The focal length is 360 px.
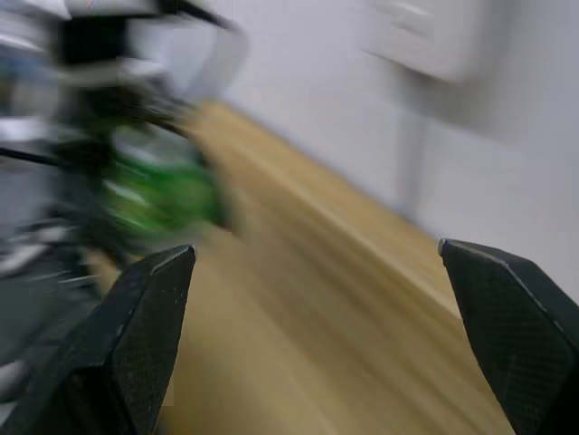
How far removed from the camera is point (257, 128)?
524 mm

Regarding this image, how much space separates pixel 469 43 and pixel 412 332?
0.686 feet

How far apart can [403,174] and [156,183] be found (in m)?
0.28

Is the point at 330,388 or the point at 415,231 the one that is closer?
the point at 330,388

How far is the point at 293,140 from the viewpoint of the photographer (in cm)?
49.0

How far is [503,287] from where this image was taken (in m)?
0.07

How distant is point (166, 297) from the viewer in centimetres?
8.0

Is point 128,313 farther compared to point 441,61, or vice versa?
point 441,61

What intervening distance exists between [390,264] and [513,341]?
0.26 metres

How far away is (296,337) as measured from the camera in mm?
290

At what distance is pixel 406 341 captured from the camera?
0.28 metres

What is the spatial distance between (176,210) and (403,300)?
223 millimetres

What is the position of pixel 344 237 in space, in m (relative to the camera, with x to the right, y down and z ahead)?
(0.056, 0.020, 0.356)

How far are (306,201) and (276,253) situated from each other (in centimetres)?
7.6

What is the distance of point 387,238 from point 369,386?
14.2 cm

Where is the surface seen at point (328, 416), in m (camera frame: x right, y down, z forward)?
(0.028, 0.140, 0.248)

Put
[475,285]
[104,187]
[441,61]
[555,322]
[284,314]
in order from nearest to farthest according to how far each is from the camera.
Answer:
[555,322] < [475,285] < [104,187] < [441,61] < [284,314]

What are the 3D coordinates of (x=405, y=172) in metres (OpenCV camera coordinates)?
(0.118, -0.045, 0.357)

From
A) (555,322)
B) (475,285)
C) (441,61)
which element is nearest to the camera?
(555,322)

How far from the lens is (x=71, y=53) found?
0.512 feet

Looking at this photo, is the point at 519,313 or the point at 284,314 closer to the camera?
the point at 519,313

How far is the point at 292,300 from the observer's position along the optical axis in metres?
0.31

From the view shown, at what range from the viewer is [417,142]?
1.048ft
